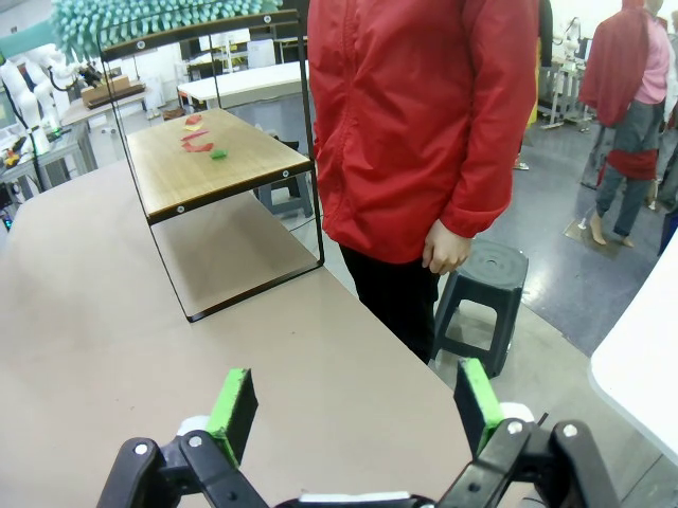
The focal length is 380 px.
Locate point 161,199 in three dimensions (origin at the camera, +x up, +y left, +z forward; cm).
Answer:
(7.2, 20.0, 39.5)

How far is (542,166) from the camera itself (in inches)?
112.23

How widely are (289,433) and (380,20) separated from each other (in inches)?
20.96

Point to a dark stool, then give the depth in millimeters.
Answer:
(478, 276), 1185 millimeters

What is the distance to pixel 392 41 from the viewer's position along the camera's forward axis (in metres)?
0.462

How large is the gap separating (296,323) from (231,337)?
82 millimetres

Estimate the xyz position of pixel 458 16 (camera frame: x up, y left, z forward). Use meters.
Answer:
(0.342, -0.165, 0.432)

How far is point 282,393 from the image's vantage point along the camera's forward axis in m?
0.383

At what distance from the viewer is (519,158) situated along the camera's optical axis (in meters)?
3.005

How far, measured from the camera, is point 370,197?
618mm

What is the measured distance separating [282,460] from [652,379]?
440 mm

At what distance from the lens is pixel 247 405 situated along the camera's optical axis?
0.417 ft

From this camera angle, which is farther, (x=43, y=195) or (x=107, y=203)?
(x=43, y=195)

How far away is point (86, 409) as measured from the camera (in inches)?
14.06

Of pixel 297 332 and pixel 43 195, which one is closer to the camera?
pixel 297 332

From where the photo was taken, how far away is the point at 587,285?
1.680 m

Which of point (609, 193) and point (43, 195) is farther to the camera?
point (609, 193)

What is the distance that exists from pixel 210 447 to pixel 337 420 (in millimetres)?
289
